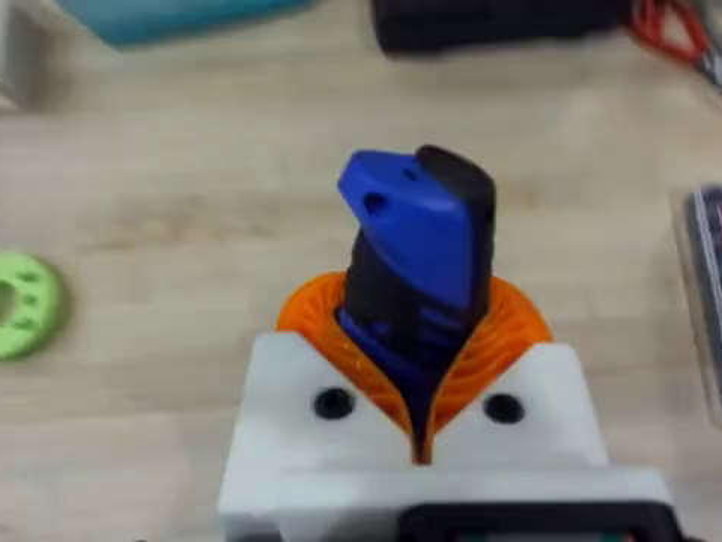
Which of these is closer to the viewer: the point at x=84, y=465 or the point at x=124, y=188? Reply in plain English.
In this photo, of the point at x=84, y=465 and the point at x=124, y=188, the one closer to the camera is the point at x=84, y=465.
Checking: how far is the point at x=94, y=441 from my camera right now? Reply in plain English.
From where the picture was taken, the point at x=94, y=441 is about 45.1 cm away.
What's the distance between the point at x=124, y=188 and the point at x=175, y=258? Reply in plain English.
The distance of the point at x=124, y=188 from the point at x=175, y=258 is about 8.5 cm.
